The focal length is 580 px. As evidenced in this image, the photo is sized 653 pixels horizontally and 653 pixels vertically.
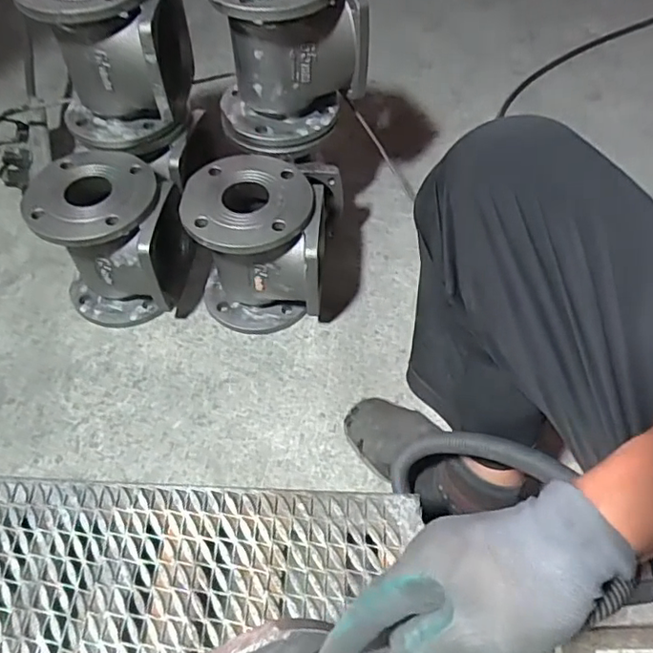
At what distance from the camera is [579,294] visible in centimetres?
41.7

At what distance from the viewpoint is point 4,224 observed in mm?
1013

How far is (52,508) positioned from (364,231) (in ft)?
2.076

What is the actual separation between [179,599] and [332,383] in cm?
39.1

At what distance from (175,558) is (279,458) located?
263mm

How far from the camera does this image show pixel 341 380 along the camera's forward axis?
2.723 ft

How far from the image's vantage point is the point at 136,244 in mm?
763

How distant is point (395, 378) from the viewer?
0.833 m

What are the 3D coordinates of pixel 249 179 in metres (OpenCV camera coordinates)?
(-0.104, -0.199, 0.782)

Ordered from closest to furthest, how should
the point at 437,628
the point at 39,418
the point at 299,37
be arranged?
1. the point at 437,628
2. the point at 299,37
3. the point at 39,418

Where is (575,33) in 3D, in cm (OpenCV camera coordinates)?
(50.3, -59.2, 117.1)

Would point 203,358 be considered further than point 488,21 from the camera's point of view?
No

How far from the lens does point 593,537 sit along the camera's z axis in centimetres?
28.6

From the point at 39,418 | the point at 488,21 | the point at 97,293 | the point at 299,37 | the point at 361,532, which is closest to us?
the point at 361,532

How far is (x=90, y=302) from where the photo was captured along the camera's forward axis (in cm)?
89.1

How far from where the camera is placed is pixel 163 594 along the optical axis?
498 mm

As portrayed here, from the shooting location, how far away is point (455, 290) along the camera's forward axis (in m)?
0.447

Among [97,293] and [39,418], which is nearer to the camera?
[39,418]

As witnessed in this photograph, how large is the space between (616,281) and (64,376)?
733 mm

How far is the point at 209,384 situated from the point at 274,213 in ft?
0.861

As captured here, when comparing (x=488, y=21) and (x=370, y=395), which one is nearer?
(x=370, y=395)

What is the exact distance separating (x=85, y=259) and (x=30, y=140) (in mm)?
349

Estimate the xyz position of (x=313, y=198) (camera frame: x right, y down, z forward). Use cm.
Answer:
(-1.7, -17.2, 77.7)
